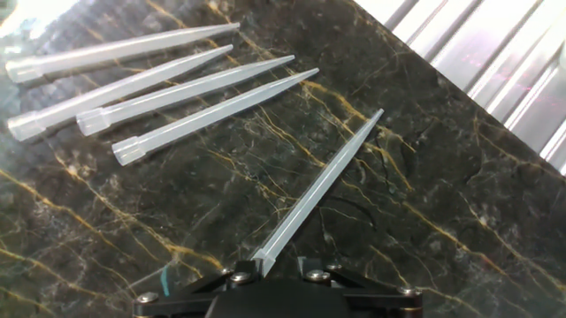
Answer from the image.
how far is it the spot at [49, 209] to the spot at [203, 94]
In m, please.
0.125 m
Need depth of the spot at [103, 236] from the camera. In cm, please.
26.5 cm
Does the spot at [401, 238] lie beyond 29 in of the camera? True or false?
false
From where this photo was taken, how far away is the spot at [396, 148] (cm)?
29.9 cm
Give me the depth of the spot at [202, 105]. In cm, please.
27.9 cm
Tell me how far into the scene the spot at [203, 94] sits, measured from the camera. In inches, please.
11.0 in
